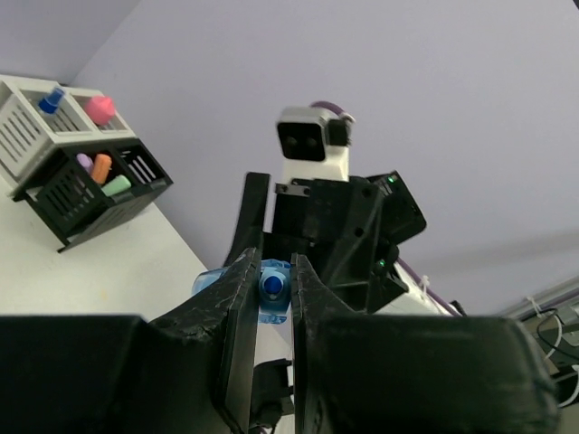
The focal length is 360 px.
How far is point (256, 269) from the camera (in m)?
0.124
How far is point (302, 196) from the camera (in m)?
0.278
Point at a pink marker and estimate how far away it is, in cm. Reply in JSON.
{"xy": [99, 108], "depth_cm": 59.1}
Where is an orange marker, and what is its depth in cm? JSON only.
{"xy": [103, 162], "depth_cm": 55.6}
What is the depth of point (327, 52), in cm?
69.4
